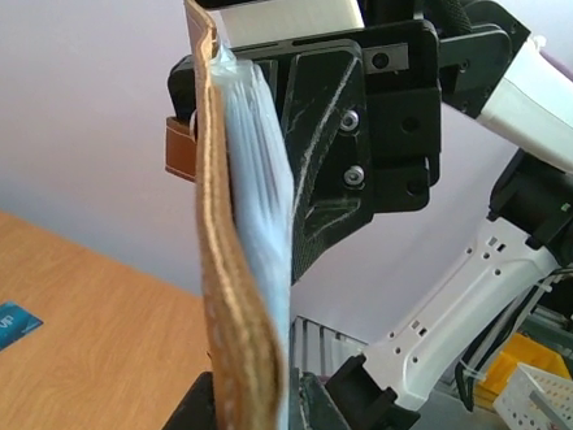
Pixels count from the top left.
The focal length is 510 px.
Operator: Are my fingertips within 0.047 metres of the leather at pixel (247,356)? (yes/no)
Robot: yes
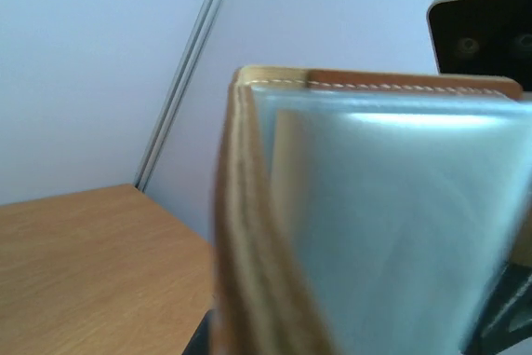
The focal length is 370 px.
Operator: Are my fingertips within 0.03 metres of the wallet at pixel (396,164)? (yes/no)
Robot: no
